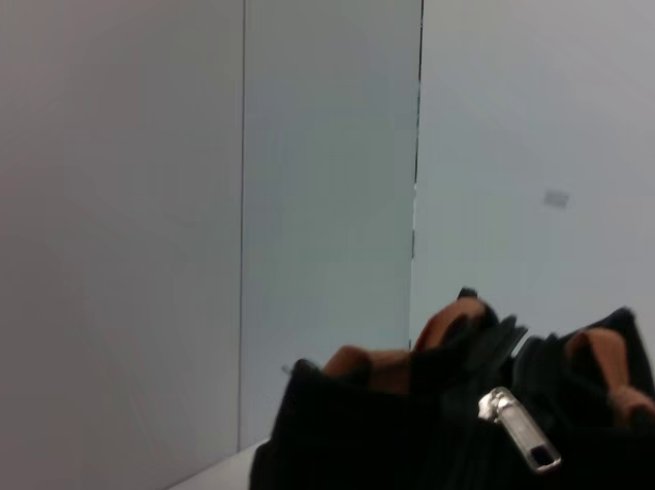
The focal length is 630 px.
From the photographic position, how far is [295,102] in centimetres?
67.0

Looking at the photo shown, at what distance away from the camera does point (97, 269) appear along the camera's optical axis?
1.557 ft

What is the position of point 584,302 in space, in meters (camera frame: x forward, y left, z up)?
(0.834, -0.336, -0.076)

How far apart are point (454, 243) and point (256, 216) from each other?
0.381 m

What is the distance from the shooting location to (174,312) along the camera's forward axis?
542mm

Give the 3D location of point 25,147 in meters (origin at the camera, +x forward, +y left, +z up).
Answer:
(0.422, 0.201, 0.065)

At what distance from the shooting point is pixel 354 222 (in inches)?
31.10

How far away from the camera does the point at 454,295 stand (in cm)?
91.2

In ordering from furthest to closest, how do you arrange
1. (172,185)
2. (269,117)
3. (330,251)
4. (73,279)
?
(330,251) > (269,117) > (172,185) > (73,279)

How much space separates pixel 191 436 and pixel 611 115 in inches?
24.91

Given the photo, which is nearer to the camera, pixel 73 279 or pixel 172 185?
pixel 73 279

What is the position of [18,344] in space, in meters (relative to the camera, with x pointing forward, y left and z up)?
(0.424, 0.207, -0.067)

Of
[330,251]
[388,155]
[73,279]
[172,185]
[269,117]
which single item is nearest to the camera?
[73,279]

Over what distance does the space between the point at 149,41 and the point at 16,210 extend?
17.6 cm

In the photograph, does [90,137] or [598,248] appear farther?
[598,248]

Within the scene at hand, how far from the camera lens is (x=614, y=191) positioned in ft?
2.663

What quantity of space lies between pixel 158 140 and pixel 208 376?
0.219 meters

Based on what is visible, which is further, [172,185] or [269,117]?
[269,117]

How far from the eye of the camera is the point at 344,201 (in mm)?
767

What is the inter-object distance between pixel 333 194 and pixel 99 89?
0.331 m

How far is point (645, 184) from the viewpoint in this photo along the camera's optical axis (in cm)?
79.5

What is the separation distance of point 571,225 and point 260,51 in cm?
47.3

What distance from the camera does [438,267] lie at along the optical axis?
0.923 m
